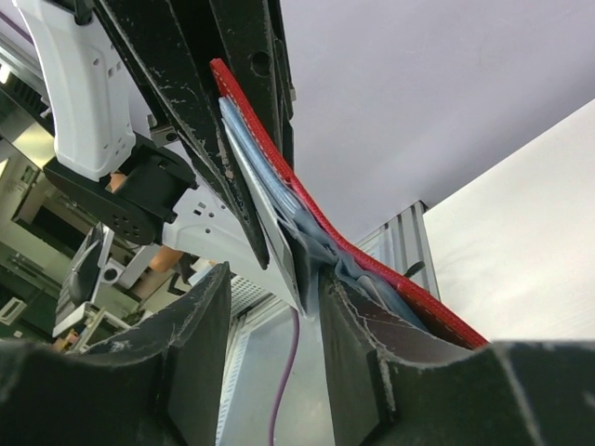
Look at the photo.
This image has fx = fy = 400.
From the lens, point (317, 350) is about 0.667 metres away.
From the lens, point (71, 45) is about 0.267 metres away.
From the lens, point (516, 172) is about 0.570 metres away.
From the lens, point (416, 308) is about 0.117 metres away.
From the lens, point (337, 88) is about 0.624 metres away.
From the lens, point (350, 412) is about 0.082 metres away.
